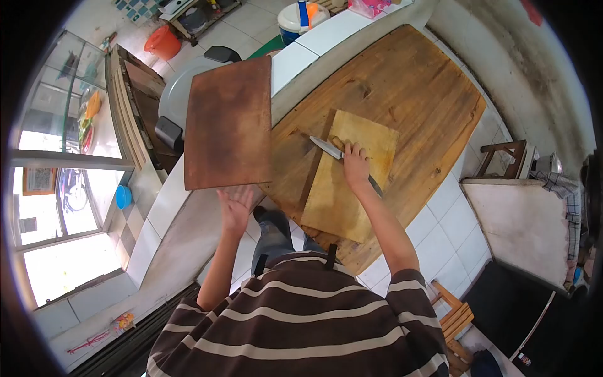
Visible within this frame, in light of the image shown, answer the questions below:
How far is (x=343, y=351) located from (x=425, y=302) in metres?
0.163

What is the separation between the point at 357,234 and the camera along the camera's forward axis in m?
0.618

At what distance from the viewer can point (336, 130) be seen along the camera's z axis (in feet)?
1.975

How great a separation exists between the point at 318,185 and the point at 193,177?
391 mm

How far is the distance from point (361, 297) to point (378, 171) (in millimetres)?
417

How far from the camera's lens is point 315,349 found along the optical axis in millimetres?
192

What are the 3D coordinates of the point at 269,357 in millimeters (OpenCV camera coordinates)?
(-44, 196, 172)

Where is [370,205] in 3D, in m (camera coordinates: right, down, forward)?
(0.160, 0.021, 0.458)

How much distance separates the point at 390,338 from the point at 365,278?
4.555 ft

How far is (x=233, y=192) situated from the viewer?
546 mm

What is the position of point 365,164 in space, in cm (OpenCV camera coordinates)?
(17.5, -9.2, 54.0)

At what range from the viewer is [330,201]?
0.618m

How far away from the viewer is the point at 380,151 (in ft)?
1.964

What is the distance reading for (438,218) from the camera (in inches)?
54.74

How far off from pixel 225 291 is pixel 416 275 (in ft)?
1.434

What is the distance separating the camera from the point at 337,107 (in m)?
0.636

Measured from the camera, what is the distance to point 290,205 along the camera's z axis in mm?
661

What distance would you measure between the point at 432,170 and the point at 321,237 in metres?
0.505
